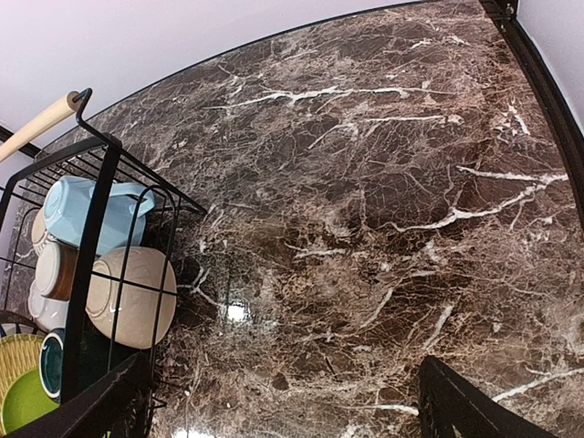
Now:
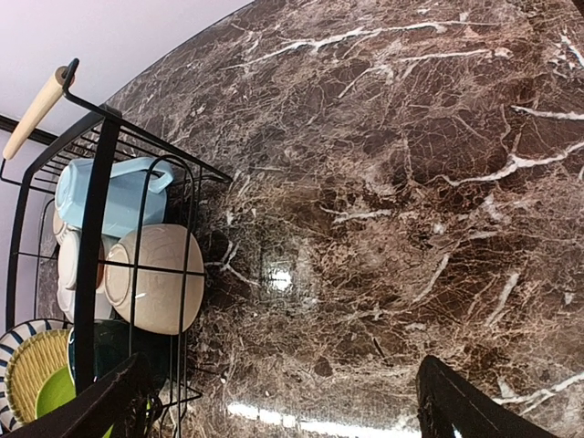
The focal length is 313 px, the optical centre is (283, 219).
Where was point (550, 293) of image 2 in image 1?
[480, 323]
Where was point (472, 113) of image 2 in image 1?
[421, 171]
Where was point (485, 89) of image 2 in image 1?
[435, 151]
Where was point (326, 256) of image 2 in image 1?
[287, 286]
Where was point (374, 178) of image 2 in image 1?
[333, 221]
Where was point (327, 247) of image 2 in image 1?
[288, 278]
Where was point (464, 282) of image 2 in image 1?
[405, 312]
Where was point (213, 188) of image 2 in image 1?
[188, 218]
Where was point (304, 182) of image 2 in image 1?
[272, 220]
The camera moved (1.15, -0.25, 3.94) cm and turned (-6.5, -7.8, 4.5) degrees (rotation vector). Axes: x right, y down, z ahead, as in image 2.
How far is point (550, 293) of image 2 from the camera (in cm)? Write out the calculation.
In image 1: (480, 323)
Lens distortion: too large to triangulate
Estimated depth ≈ 15.4 cm
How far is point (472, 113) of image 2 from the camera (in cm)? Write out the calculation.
In image 1: (421, 171)
Lens distortion: too large to triangulate
Estimated depth ≈ 20.5 cm
